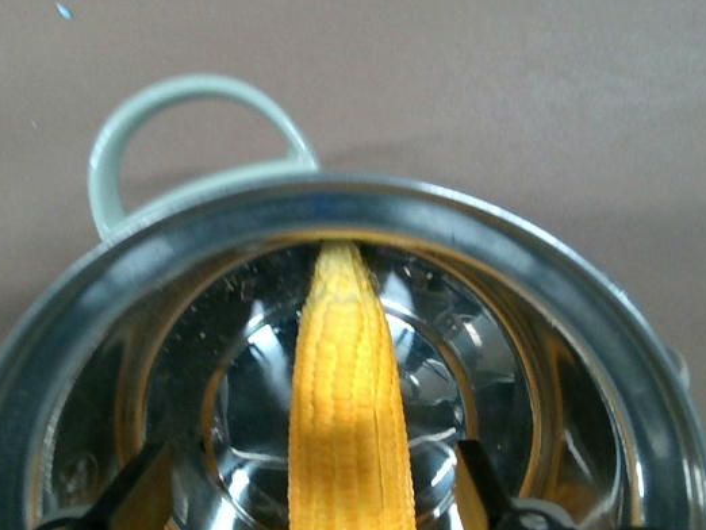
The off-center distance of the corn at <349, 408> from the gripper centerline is 11 millimeters right.
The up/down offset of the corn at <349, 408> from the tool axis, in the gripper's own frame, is 9 millimeters up.
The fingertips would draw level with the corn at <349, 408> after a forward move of 13 millimeters.
